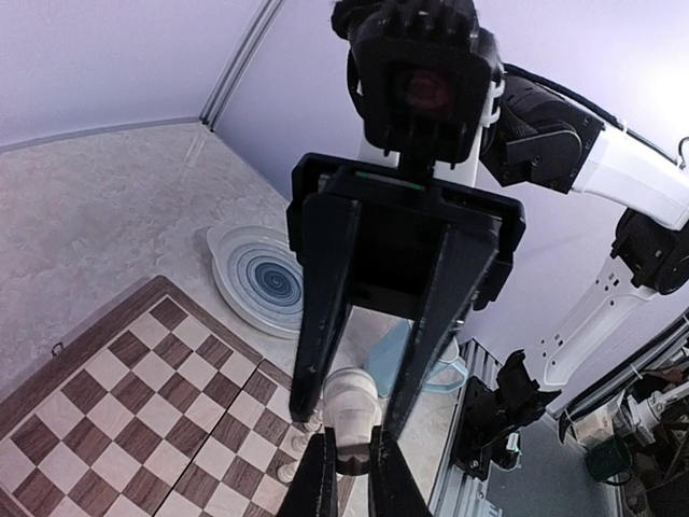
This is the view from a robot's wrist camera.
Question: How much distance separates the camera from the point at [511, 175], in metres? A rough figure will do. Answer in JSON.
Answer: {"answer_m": 0.20}

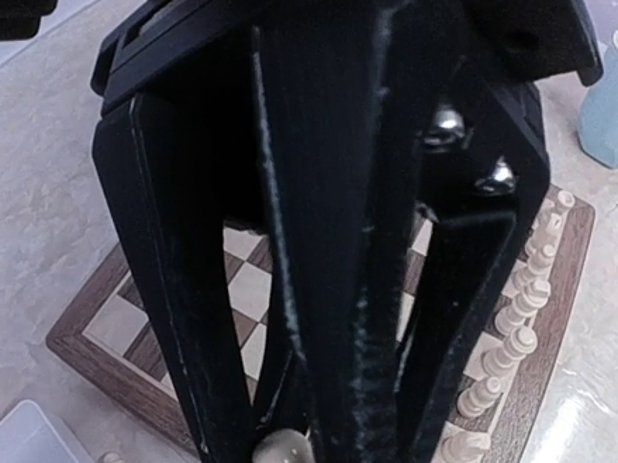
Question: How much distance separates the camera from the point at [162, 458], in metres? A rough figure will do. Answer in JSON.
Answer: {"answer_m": 0.27}

